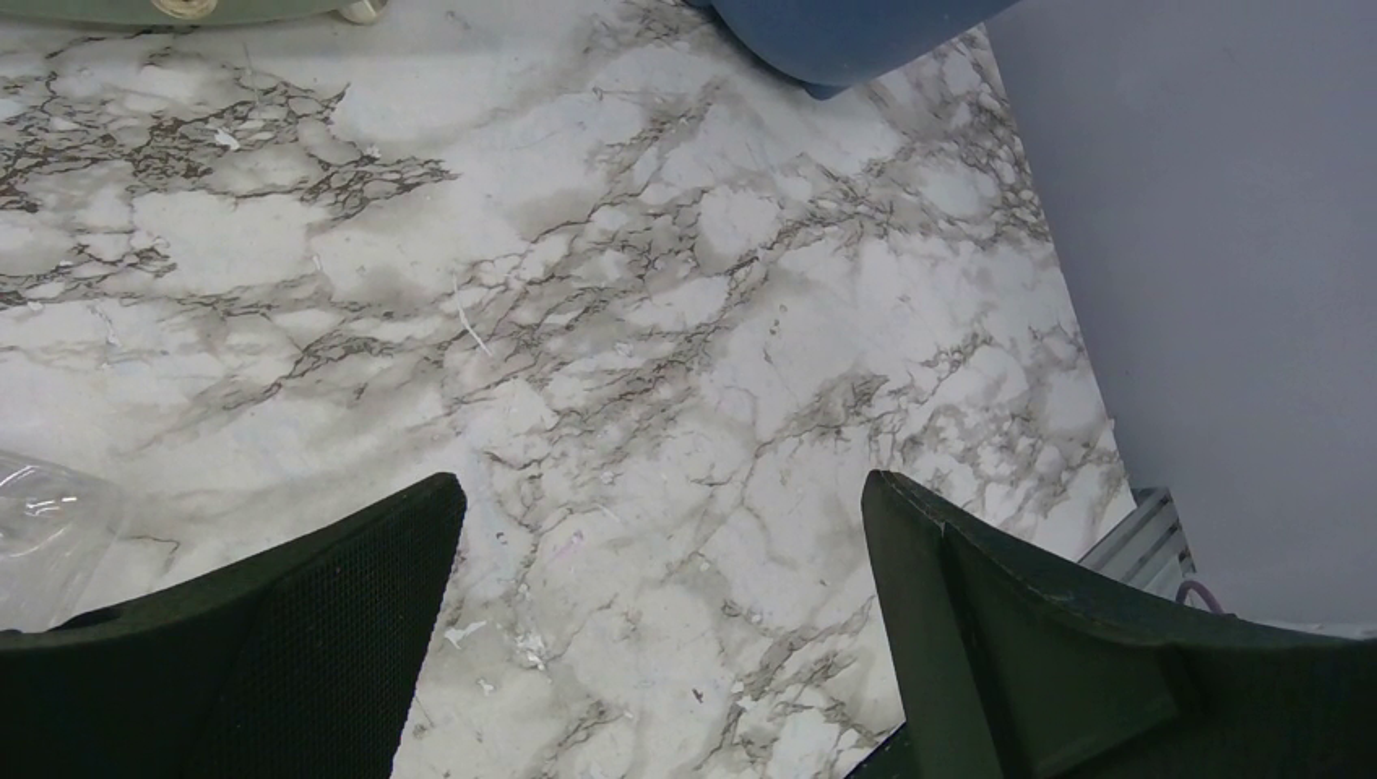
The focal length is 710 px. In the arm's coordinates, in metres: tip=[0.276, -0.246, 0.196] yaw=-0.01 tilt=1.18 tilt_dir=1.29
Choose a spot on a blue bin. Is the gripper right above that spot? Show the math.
Blue bin: at (833, 41)
Where the gripper would land: (430, 523)
Error right in the image ≈ 0.191 m
Error up in the image ≈ 0.282 m
Image right, in the arm's axes = (cos(yaw), sin(yaw)) = (cos(-0.01), sin(-0.01)) = (1.000, -0.010)
Image up, in the arm's axes = (-sin(yaw), cos(yaw)) = (0.010, 1.000)
Move = error right · image right + error up · image up = 0.191 · (1.000, -0.010) + 0.282 · (0.010, 1.000) = (0.194, 0.280) m
Goal = tip + move = (0.276, -0.246) + (0.194, 0.280) = (0.470, 0.034) m
Length of the move = √(0.194² + 0.280²) = 0.341 m
Lined up (within 0.02 m)? 0.341 ≥ 0.02, so no
